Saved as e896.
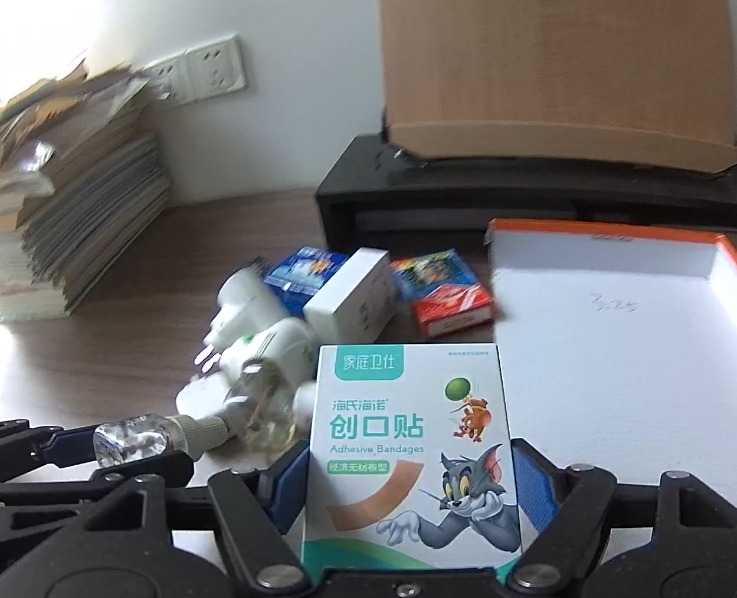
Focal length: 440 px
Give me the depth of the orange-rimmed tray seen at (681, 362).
26.1 cm
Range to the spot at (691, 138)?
33.9 cm
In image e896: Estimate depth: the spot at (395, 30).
38.4 cm
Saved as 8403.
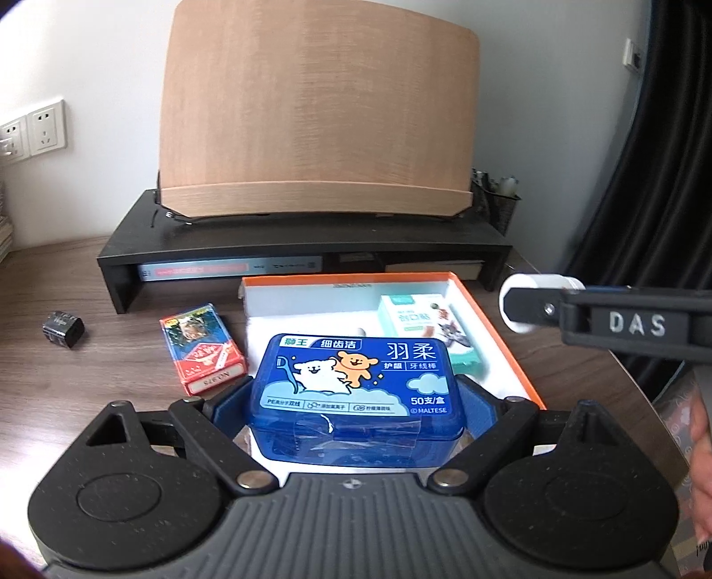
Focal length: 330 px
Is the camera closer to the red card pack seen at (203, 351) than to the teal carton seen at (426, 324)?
yes
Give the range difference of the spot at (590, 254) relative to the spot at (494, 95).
20.8 cm
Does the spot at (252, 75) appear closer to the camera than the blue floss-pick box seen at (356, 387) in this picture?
no
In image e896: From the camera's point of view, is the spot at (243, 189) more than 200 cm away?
no
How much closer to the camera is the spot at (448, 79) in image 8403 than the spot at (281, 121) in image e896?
24.4 cm
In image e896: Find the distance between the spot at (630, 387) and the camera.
25.5 cm
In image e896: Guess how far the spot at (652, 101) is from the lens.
34.8 cm
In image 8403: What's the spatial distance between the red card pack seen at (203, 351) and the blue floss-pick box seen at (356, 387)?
19.7 cm
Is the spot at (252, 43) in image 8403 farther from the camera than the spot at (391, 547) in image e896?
yes
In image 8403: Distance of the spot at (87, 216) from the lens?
40.9 cm
